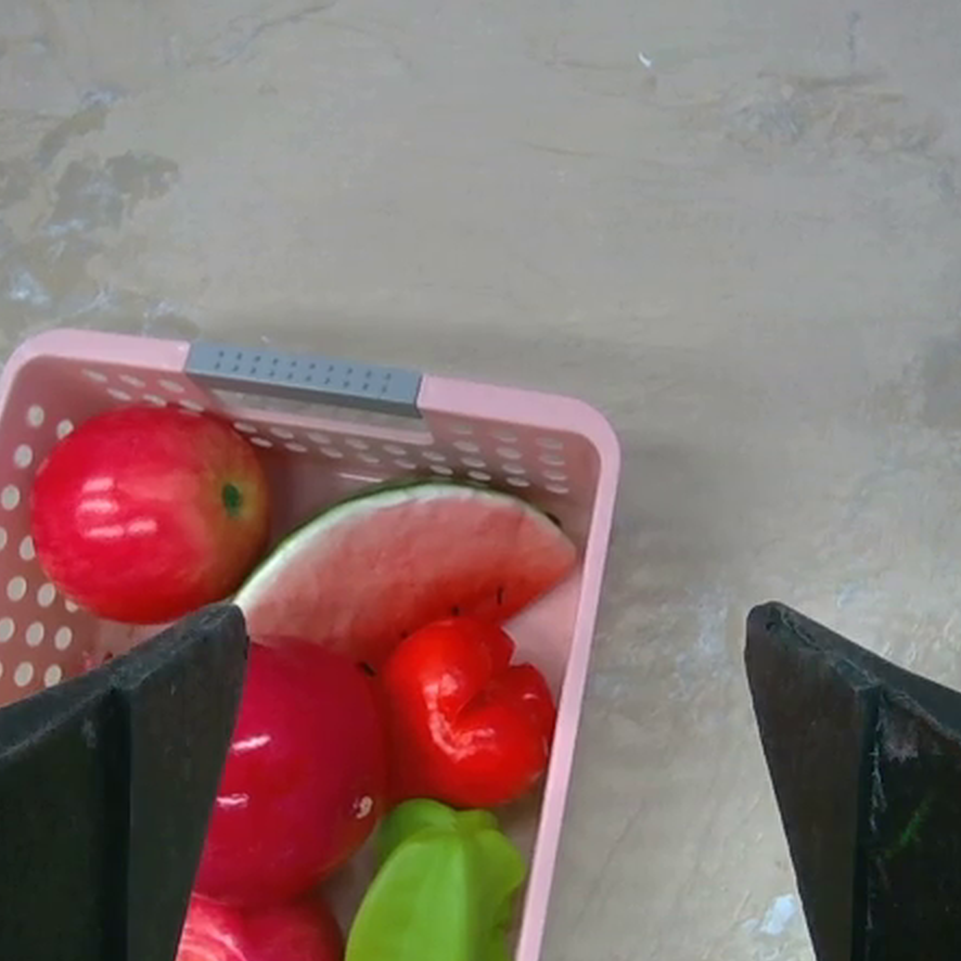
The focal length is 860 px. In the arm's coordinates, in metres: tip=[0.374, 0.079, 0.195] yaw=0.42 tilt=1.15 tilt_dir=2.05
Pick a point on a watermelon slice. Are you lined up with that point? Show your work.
Watermelon slice: at (411, 560)
Going straight down, the gripper lands at: (564, 690)
Error right in the picture ≈ -0.047 m
Error up in the picture ≈ 0.041 m
Picture right, in the arm's axes = (cos(yaw), sin(yaw)) = (cos(0.42), sin(0.42)) = (0.913, 0.408)
Picture up, in the arm's axes = (-sin(yaw), cos(yaw)) = (-0.408, 0.913)
Move = error right * picture right + error up * picture up = -0.047 * (0.913, 0.408) + 0.041 * (-0.408, 0.913) = (-0.060, 0.018) m
New position = tip + move = (0.374, 0.079) + (-0.060, 0.018) = (0.314, 0.097) m
Distance to move = sqrt((-0.060)^2 + 0.018^2) = 0.063 m
Lined up (within 0.02 m)? 0.063 >= 0.02, so no
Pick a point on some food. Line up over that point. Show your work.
Food: at (146, 510)
Going straight down, the gripper lands at: (564, 690)
Error right in the picture ≈ -0.127 m
Error up in the picture ≈ 0.054 m
Picture right, in the arm's axes = (cos(yaw), sin(yaw)) = (cos(0.42), sin(0.42)) = (0.913, 0.408)
Picture up, in the arm's axes = (-sin(yaw), cos(yaw)) = (-0.408, 0.913)
Move = error right * picture right + error up * picture up = -0.127 * (0.913, 0.408) + 0.054 * (-0.408, 0.913) = (-0.138, -0.003) m
New position = tip + move = (0.374, 0.079) + (-0.138, -0.003) = (0.236, 0.076) m
Distance to move = sqrt((-0.138)^2 + (-0.003)^2) = 0.138 m
Already lined up (within 0.02 m)? 0.138 >= 0.02, so no
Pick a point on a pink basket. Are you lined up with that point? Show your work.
Pink basket: at (595, 565)
Going straight down, the gripper lands at: (564, 690)
Error right in the picture ≈ 0.016 m
Error up in the picture ≈ 0.030 m
Picture right, in the arm's axes = (cos(yaw), sin(yaw)) = (cos(0.42), sin(0.42)) = (0.913, 0.408)
Picture up, in the arm's axes = (-sin(yaw), cos(yaw)) = (-0.408, 0.913)
Move = error right * picture right + error up * picture up = 0.016 * (0.913, 0.408) + 0.030 * (-0.408, 0.913) = (0.002, 0.034) m
New position = tip + move = (0.374, 0.079) + (0.002, 0.034) = (0.376, 0.113) m
Distance to move = sqrt(0.002^2 + 0.034^2) = 0.034 m
Lined up (within 0.02 m)? 0.034 >= 0.02, so no
